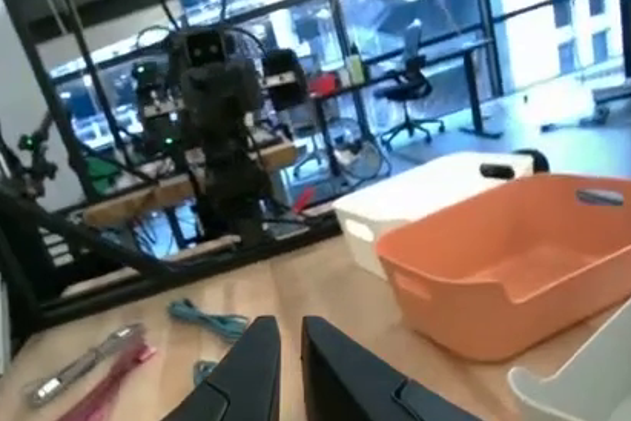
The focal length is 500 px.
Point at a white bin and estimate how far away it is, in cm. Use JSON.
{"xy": [441, 182], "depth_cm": 64.7}
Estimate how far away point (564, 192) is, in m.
0.460
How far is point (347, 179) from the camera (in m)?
3.983
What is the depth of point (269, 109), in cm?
56.3
